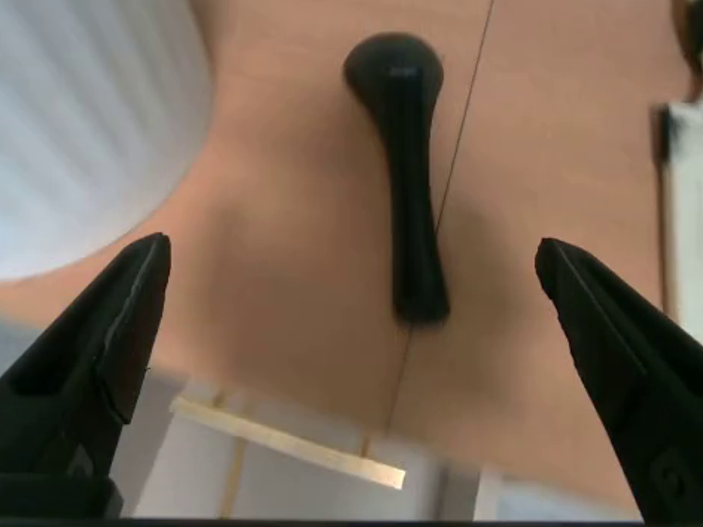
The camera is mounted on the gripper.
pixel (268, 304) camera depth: 20cm
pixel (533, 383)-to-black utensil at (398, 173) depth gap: 3cm
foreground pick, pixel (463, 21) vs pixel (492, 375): Pixel (492, 375)
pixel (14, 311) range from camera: 19cm
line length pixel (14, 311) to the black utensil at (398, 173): 17cm
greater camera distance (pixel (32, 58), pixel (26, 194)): Pixel (26, 194)
